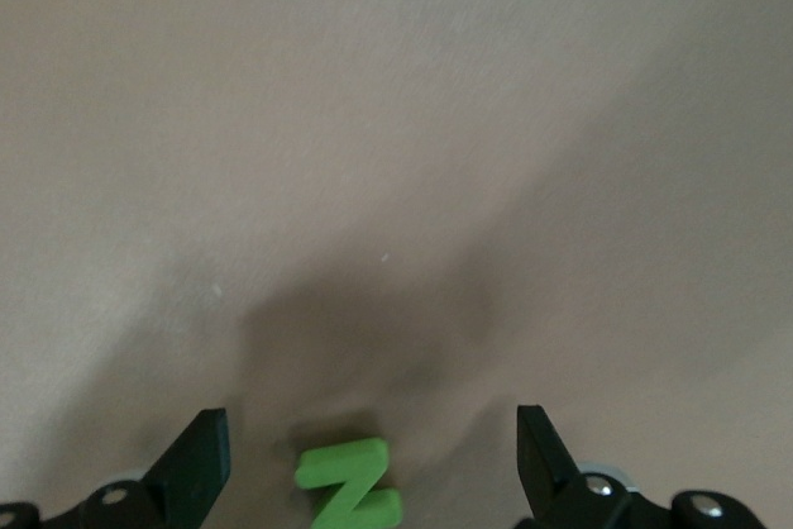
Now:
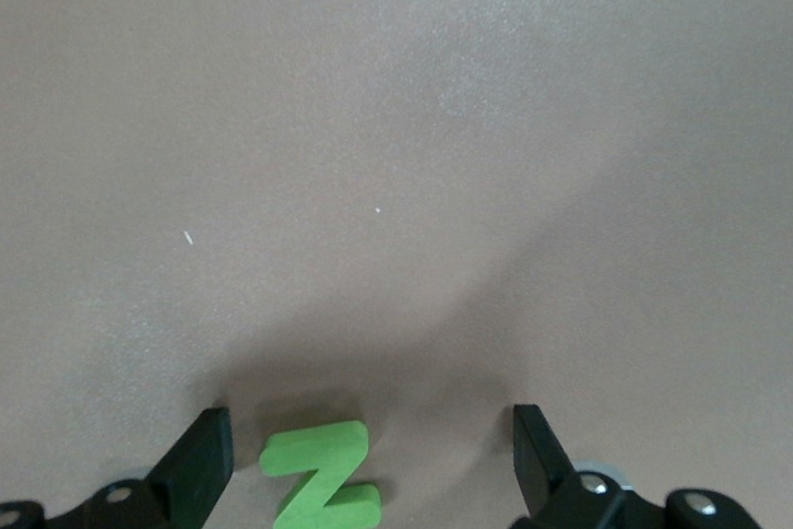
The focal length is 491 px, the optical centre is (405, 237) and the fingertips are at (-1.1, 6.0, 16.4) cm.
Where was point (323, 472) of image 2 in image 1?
[350, 484]
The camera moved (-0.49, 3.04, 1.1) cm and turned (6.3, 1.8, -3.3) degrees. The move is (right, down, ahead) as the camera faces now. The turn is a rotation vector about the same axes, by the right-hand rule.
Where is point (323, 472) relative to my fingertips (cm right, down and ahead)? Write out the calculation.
In image 1: (350, 484)
Lens distortion: small
Without the rotation = (350, 484) rotated by (-6.3, -1.8, 3.3) degrees = (313, 553)
Disparity in y = 553 - 472 = 81 px
Pixels from centre = 553 - 237 = 316 px
Depth = (focal length · move down - pixels from centre · move ahead) / disparity = (491 · 3.04 - 316 · 1.1) / 81 = (1492.64 - 347.6) / 81 = 1145.04 / 81 = 14.1 cm
Right of the camera = (x - centre x) · depth / focal length = (323 - 405) · 14.1 / 491 = -2.4 cm
Down from the camera = (y - centre y) · depth / focal length = (472 - 237) · 14.1 / 491 = 6.7 cm
Offset = (right, down, depth) - fingertips = (-2.4, 6.7, 14.1) - (-1.1, 6.0, 16.4) = (-1.3, 0.7, -2.3) cm
Would closing now pinch that exact spot? yes
